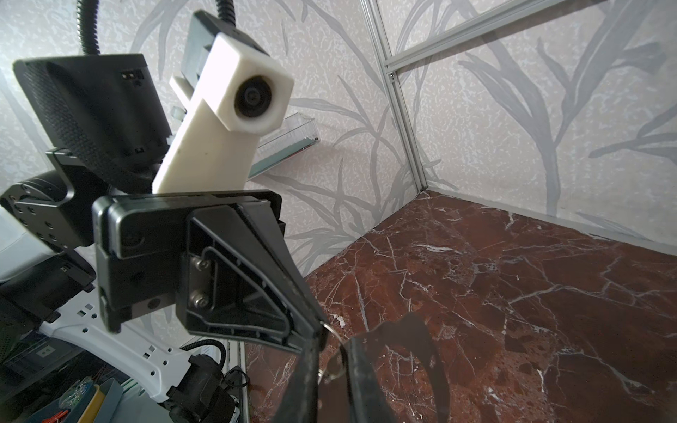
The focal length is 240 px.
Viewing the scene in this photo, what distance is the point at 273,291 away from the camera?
0.341 ft

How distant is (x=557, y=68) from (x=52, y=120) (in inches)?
25.07

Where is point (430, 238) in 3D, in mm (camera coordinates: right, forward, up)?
(263, 623, -61)

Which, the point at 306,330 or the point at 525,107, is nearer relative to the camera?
the point at 306,330

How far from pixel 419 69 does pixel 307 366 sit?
74.4 centimetres

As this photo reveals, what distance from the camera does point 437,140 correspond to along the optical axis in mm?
718

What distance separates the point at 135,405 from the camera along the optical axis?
0.602 meters

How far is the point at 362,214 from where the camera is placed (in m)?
0.844

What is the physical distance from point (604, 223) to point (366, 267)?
0.480m

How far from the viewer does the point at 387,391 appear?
0.386 metres

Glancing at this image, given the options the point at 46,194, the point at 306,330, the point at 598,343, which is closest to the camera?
the point at 306,330

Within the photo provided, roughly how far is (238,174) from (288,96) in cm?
5.3

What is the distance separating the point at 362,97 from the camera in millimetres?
735

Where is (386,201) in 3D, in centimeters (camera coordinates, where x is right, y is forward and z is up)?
(20.6, 86.7, 4.0)

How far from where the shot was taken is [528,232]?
0.506m

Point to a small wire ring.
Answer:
[335, 360]

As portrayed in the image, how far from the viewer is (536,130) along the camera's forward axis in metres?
0.479

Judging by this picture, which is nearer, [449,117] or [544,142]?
[544,142]
